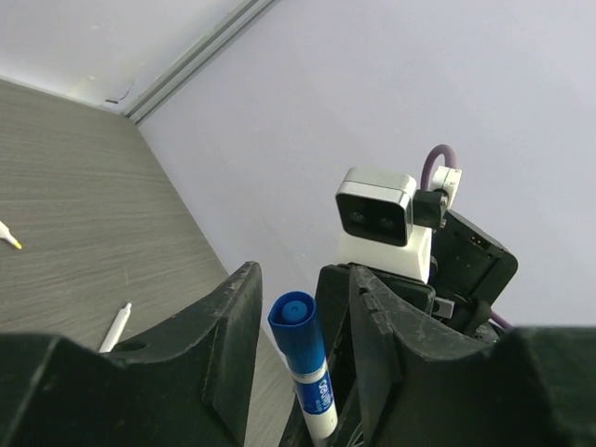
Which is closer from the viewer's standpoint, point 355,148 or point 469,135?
point 469,135

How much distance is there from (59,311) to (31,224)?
0.106 metres

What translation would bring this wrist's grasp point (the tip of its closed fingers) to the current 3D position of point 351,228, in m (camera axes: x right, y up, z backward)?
(0.030, 0.016, -0.093)

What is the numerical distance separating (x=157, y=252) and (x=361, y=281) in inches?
21.01

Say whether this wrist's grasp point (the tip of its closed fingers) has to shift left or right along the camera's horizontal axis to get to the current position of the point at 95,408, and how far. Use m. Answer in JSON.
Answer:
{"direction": "left", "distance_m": 0.023}

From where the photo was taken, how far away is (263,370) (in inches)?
25.38

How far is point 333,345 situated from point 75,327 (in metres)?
0.316

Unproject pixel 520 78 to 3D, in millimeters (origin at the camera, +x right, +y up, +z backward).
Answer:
(348, 227, -615)

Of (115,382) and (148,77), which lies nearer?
(115,382)

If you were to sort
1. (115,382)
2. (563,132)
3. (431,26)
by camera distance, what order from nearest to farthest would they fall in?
1. (115,382)
2. (563,132)
3. (431,26)

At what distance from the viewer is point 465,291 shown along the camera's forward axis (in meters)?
0.285

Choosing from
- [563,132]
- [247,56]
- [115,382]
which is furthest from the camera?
[247,56]

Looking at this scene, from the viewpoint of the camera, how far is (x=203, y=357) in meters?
0.068

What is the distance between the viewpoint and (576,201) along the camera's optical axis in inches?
23.52

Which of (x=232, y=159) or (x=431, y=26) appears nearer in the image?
(x=431, y=26)

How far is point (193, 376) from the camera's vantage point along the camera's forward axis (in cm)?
6.1

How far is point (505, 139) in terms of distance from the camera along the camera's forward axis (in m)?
0.624

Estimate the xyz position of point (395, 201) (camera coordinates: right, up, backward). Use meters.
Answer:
(0.052, 0.012, -0.212)

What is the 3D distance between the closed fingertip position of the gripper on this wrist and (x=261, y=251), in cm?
60.1

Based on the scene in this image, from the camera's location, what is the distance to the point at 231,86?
2.477 ft

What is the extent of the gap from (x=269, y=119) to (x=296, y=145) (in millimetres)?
71

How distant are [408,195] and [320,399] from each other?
0.114m

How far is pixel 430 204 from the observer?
21.7 centimetres

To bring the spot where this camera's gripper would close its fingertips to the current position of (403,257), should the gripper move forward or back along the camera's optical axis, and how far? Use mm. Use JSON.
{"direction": "forward", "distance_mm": 85}

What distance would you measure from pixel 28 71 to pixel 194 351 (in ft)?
2.279

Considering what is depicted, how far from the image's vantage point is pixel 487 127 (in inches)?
24.85

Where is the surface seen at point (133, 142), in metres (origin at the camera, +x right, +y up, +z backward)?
(-0.299, 0.148, -0.741)
